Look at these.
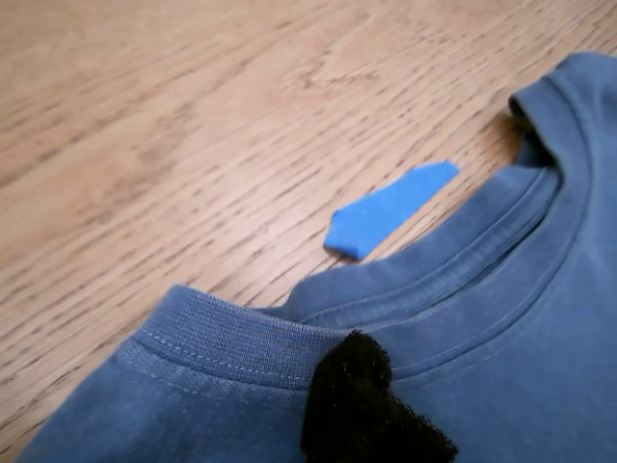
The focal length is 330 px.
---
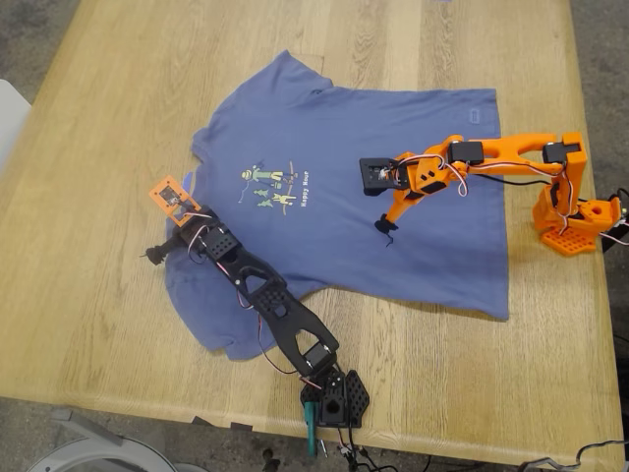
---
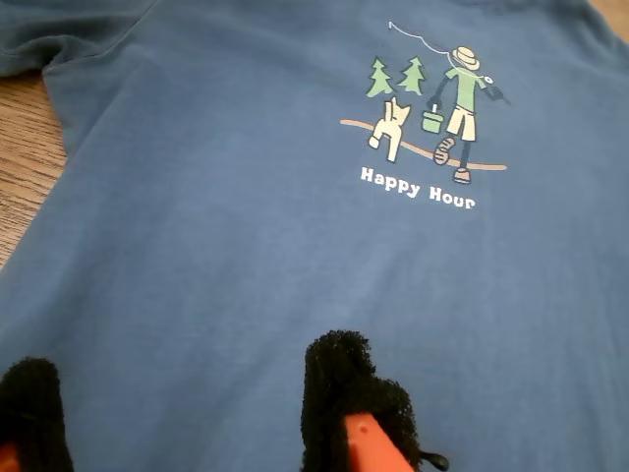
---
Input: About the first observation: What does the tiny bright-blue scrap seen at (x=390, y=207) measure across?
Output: 17 millimetres
